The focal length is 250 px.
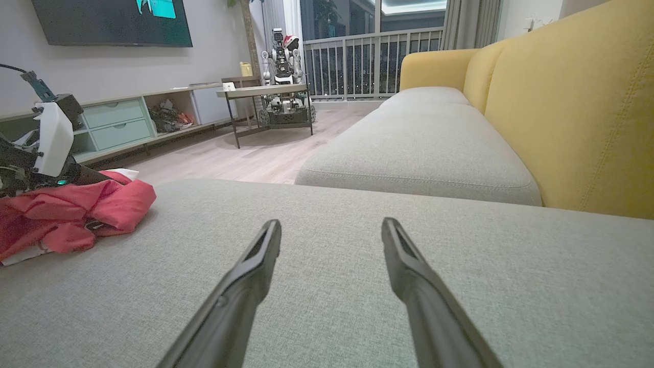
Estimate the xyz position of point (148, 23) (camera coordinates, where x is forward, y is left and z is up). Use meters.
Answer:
(1.962, 1.430, 1.278)

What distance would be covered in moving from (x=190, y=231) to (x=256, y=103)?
2.739m

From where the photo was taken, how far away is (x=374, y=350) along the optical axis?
0.536 feet

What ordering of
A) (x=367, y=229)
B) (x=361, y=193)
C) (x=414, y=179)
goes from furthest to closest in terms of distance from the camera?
(x=414, y=179)
(x=361, y=193)
(x=367, y=229)

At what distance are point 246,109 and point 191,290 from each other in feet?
9.578

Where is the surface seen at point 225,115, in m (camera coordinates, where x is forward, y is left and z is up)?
(2.511, 1.014, 0.667)

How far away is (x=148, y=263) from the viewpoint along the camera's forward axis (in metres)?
0.262

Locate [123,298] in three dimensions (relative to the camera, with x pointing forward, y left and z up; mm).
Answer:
(221, 183, -105)

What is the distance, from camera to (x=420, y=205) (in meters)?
0.332

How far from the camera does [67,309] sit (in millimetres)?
215

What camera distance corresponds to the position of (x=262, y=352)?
0.553 ft

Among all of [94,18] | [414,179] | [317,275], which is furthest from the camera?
[94,18]

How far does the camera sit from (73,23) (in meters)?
1.524

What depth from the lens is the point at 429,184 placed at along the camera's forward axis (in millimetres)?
512

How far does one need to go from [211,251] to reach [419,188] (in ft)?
1.331

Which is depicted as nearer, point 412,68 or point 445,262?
point 445,262

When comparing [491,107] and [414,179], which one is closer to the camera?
[414,179]

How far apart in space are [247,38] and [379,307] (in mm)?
3407

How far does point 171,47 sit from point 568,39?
8.937 ft

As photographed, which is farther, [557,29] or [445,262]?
[557,29]

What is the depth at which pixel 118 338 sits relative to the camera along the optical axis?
0.186 metres

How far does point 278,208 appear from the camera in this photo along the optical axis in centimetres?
35.5

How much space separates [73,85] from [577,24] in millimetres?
2548
